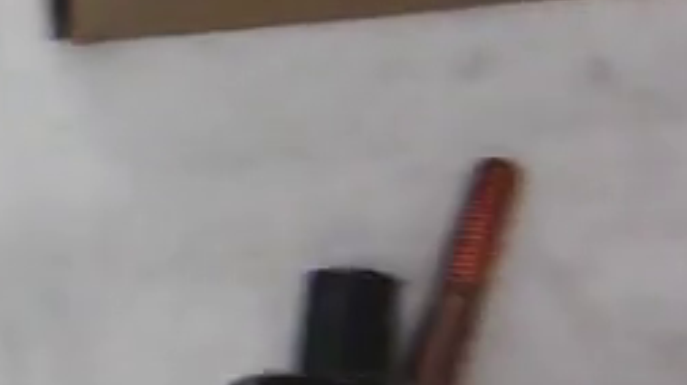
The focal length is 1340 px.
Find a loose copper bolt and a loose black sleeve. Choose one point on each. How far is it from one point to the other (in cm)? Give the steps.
Loose copper bolt: pixel (457, 318), depth ≈ 25.9 cm
Loose black sleeve: pixel (354, 313), depth ≈ 24.8 cm
Difference across the image ≈ 2.0 cm
Depth difference = 25.9 - 24.8 = 1.1 cm
Distance = √(difference across the image² + depth difference²) = √(2.0² + 1.1²) = 2.3 cm
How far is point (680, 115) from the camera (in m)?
0.29
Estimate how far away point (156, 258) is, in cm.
25.8
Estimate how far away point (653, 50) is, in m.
0.29
